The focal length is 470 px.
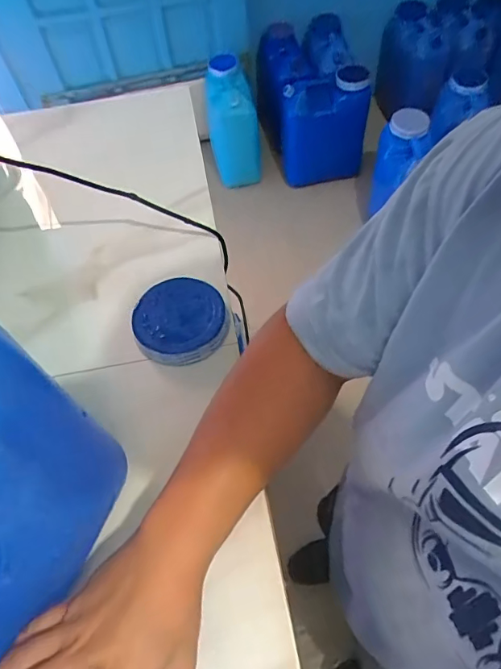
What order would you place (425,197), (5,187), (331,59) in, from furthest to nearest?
(331,59) → (5,187) → (425,197)

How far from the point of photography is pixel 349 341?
0.347 metres

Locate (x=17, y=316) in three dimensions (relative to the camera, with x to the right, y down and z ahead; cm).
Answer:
(-30.5, -2.4, 61.4)

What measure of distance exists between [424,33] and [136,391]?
1.744 metres

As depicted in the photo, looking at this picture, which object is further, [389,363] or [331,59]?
[331,59]

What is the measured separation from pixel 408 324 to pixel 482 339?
0.056m

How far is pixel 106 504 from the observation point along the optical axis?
44.8cm

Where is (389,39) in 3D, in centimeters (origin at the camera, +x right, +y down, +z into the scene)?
(49.6, -105.3, 167.1)

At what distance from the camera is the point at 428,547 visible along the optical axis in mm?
336

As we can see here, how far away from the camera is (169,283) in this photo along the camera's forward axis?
61.7 cm

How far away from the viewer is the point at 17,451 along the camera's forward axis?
0.298 metres

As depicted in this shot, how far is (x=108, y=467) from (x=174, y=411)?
131 mm

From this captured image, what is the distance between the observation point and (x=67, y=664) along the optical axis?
0.294 metres

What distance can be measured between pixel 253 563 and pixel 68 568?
0.552ft

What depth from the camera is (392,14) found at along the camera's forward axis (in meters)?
1.593

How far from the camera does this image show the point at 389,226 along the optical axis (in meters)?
0.305

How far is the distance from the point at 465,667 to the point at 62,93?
2.122 meters

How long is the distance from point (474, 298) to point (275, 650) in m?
0.368

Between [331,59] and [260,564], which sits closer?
[260,564]

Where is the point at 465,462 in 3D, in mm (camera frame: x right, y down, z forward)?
(115, 69, 252)

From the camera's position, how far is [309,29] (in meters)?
1.707

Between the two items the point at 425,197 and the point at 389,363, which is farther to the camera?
the point at 389,363

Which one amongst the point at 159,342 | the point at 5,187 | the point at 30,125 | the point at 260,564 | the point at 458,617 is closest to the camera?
the point at 458,617
